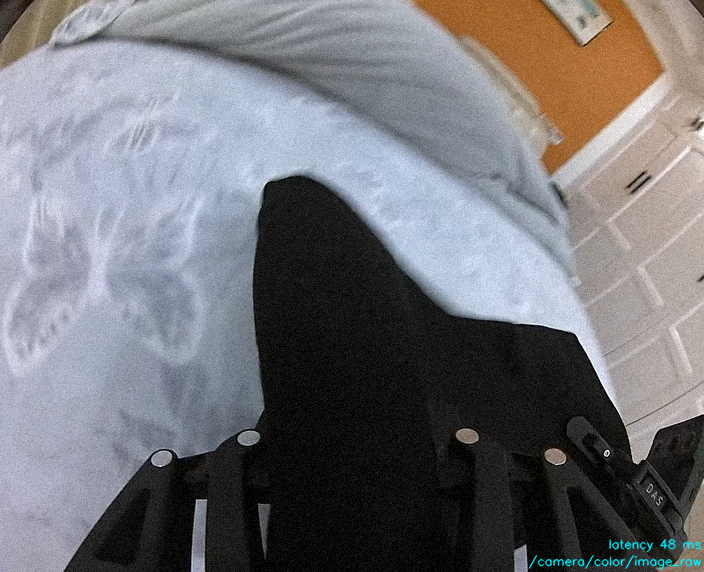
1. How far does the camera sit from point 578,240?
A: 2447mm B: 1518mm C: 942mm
B
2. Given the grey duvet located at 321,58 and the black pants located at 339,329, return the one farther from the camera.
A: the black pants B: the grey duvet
B
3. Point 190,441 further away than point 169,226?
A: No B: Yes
A
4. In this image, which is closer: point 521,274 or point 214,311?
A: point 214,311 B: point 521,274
A
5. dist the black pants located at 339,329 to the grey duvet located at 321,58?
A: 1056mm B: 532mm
B
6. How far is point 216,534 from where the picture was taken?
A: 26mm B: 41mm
B
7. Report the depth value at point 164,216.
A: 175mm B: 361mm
A
